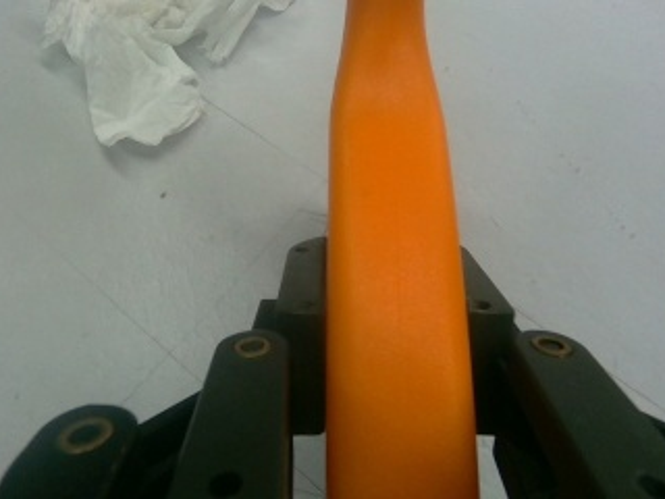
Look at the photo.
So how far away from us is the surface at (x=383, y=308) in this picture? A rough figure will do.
7 cm
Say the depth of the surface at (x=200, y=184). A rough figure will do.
19 cm
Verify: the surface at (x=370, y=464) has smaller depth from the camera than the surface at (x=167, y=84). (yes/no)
yes
